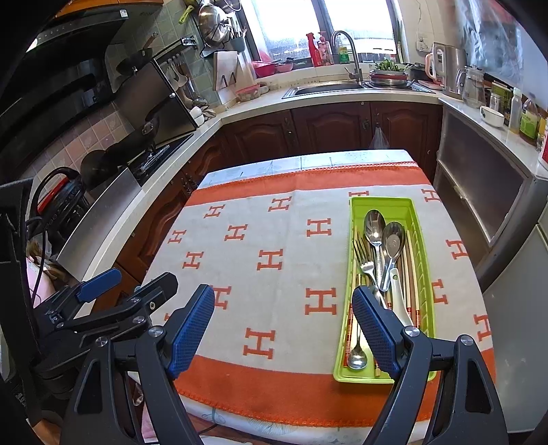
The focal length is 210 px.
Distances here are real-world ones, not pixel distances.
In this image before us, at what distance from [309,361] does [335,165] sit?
1.581 feet

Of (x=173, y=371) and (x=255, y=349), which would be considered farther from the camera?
(x=255, y=349)

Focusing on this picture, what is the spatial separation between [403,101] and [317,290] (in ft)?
3.089

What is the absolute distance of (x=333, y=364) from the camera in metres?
0.217

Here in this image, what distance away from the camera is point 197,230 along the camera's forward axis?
494 mm

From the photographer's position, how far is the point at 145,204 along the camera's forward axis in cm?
53.4

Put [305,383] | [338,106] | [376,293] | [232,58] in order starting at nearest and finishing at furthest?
[305,383], [376,293], [338,106], [232,58]

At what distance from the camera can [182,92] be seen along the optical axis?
38.15 inches

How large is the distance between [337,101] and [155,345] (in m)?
1.006

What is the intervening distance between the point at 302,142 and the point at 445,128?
73.9cm

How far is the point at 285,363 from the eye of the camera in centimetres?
23.5

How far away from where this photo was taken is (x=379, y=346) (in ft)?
0.233

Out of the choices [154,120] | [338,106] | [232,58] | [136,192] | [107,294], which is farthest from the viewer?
[232,58]

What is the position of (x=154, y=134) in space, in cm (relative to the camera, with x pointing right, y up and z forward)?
(-51.0, 37.8, 73.2)

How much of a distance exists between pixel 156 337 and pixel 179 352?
0.012m

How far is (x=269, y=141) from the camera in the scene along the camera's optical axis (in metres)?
1.017

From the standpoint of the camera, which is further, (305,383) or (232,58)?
(232,58)

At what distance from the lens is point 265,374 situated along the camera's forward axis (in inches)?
9.00

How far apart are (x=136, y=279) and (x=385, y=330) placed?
0.624 m

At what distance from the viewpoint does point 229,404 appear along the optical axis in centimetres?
20.2

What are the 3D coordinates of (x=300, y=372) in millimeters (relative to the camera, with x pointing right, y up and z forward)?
(32, -194, 221)

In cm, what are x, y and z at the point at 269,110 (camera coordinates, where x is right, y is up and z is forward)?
(-2.7, 53.4, 89.8)

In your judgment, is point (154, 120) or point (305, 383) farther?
point (154, 120)
